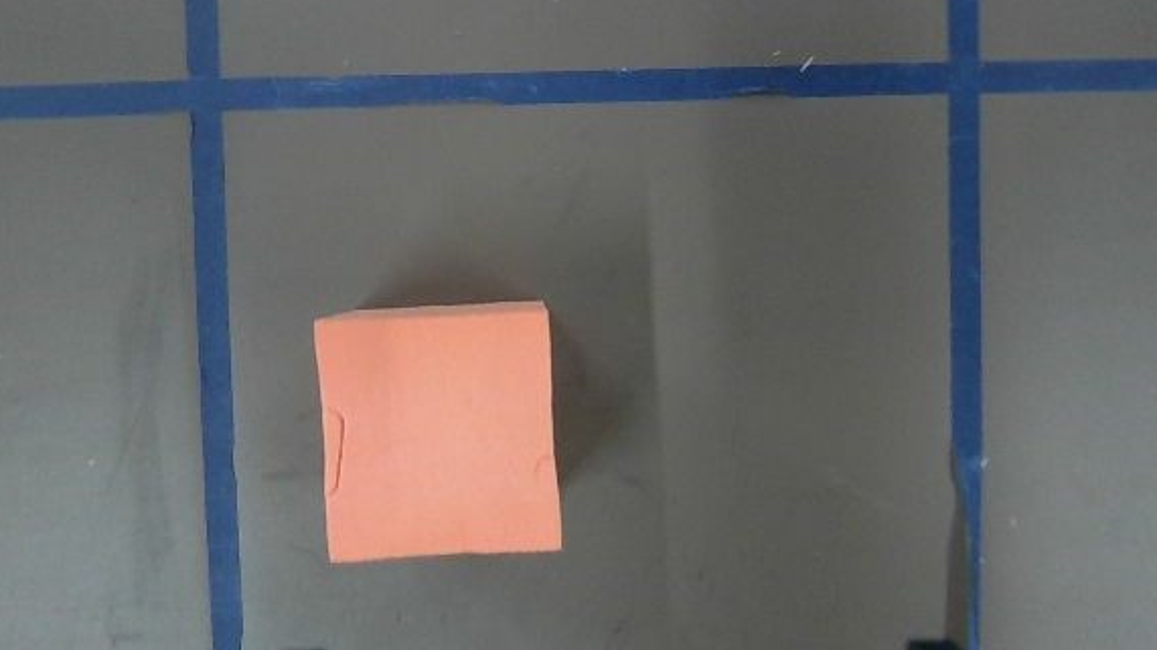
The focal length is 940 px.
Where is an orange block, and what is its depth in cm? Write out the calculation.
Location: (436, 391)
Edges: (431, 308), (444, 553)
Span in the image = √((444 − 431)² + (553 − 308)²) = 245 px
Physical span ≈ 6.4 cm
Distance from the camera = focal length × physical span / span in the image = 940 × 6.4 / 245 = 24.6 cm
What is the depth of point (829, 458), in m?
0.297
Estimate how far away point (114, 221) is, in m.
0.286
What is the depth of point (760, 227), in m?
0.290
